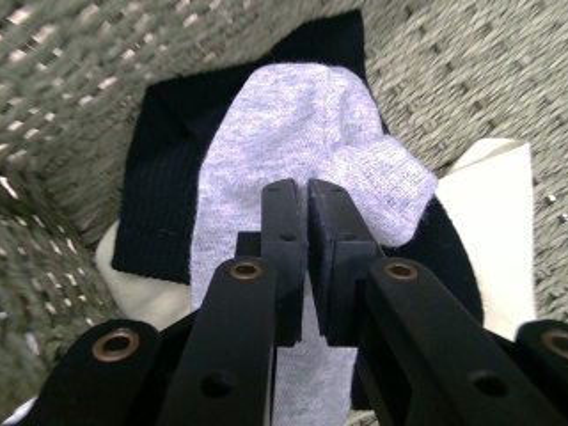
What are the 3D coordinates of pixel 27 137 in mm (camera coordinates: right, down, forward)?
(-101, -30, 149)

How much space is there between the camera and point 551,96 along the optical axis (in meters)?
0.173

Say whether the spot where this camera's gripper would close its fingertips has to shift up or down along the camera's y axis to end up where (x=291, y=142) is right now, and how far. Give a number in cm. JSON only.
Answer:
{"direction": "up", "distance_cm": 2.6}

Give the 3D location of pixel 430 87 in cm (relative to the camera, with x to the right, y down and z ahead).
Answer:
(6.6, -5.6, 17.5)

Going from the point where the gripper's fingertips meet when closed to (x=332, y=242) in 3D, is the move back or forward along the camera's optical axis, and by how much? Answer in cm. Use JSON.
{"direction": "back", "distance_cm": 2.8}

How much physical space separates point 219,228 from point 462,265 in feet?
0.307

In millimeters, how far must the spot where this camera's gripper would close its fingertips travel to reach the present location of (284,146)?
31

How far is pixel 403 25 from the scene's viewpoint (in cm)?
17.5

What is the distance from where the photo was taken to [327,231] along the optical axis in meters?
0.088

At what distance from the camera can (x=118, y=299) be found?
6.49 inches

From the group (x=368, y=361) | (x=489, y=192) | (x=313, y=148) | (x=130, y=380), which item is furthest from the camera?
(x=489, y=192)

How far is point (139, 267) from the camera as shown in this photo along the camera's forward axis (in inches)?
6.00

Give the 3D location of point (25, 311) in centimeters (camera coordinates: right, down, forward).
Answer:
(-7.9, 3.0, 11.5)

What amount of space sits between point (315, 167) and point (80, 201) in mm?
117

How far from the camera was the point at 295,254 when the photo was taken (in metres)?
0.085

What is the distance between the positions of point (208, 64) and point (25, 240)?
0.108 meters

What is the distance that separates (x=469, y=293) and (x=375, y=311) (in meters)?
0.093

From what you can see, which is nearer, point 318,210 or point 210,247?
point 318,210

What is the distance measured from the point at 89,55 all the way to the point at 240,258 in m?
0.103

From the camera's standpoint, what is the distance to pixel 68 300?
136mm

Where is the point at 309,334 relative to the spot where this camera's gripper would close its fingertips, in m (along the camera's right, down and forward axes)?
(0.000, 0.034, 0.003)

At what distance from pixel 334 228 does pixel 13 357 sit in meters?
0.092

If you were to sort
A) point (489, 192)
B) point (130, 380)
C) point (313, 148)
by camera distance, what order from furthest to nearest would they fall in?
point (489, 192)
point (313, 148)
point (130, 380)

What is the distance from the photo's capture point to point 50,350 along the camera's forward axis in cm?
11.4

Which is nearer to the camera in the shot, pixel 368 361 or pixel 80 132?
pixel 368 361

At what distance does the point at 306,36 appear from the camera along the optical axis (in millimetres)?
159

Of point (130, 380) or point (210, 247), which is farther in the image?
point (210, 247)
